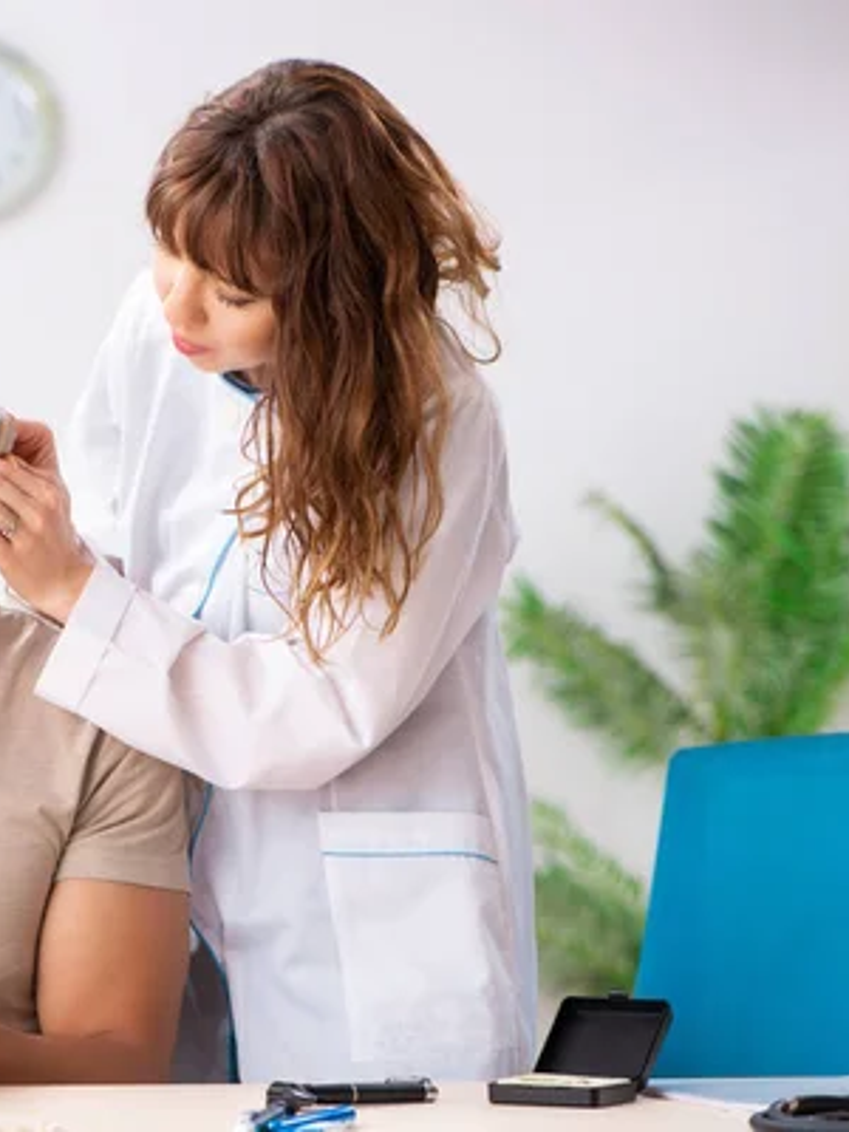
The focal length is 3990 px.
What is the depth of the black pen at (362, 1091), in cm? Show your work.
Edge pixels: (265, 1093), (437, 1091)
True size across the line of sight ≈ 11.6 cm
Apparent size = sqrt((437 - 265)^2 + (1093 - 1091)^2) = 172 px
Depth = focal length * true size / apparent size = 3990 * 11.6 / 172 = 269.1 cm
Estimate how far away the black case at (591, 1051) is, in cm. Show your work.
Edge pixels: (489, 1083), (648, 1083)
True size across the line of sight ≈ 11.2 cm
Apparent size = 648 - 489 = 159 px
Depth = focal length * true size / apparent size = 3990 * 11.2 / 159 = 281.1 cm
